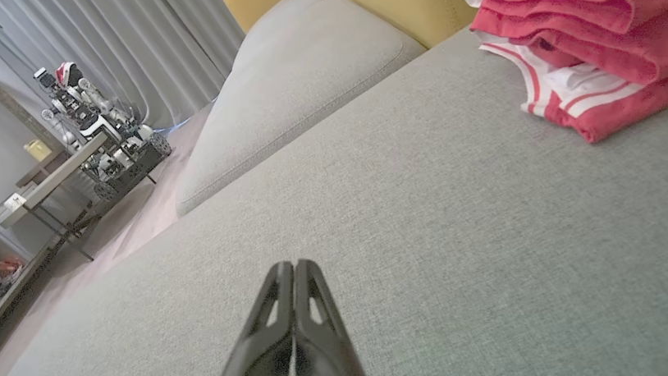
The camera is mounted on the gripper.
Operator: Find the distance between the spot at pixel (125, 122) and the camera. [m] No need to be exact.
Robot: About 3.05 meters.
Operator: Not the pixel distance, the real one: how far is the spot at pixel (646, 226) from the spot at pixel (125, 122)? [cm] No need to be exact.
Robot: About 339 centimeters.
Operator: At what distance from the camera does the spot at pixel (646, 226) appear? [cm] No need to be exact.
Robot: About 20 centimeters.
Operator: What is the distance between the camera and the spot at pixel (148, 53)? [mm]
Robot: About 3773 millimeters.
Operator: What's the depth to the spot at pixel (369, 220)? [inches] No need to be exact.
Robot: About 12 inches.
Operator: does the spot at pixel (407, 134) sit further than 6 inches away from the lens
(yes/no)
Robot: Yes.
